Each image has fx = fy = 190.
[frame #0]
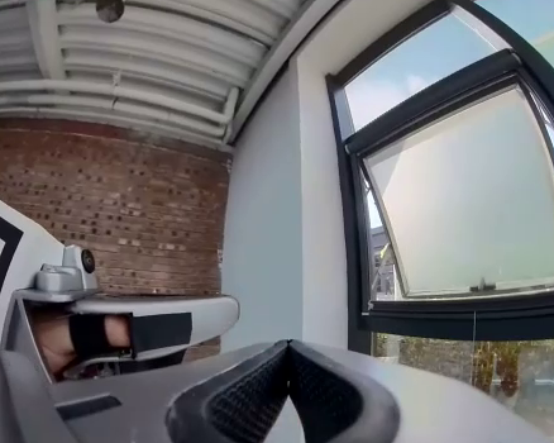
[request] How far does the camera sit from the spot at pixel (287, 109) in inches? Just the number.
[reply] 40.6
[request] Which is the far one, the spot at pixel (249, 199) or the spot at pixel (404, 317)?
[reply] spot at pixel (249, 199)
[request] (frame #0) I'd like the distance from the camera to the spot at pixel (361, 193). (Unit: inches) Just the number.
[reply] 33.0
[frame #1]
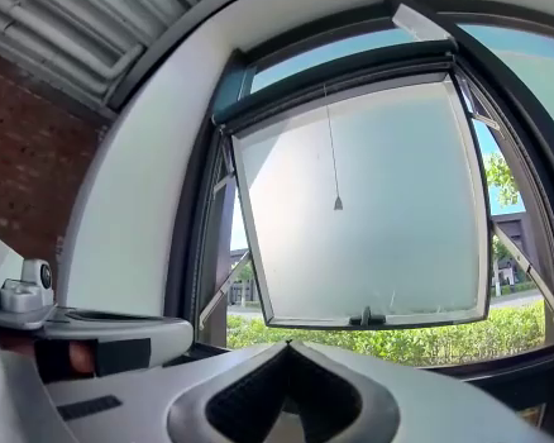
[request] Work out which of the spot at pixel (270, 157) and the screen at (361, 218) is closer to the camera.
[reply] screen at (361, 218)
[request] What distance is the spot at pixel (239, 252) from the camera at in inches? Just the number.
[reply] 26.9
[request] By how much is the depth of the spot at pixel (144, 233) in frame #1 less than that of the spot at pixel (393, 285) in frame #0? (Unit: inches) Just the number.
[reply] 15.4
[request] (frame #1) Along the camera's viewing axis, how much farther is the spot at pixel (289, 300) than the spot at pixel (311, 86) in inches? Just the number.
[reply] 5.3
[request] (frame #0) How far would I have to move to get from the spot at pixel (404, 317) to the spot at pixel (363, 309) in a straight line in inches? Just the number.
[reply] 6.8
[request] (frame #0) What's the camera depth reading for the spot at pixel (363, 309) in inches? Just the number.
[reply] 26.7
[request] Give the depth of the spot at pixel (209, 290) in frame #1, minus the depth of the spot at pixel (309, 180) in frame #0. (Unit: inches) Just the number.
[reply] -10.2
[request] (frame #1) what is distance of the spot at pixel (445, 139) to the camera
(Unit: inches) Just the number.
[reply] 17.4
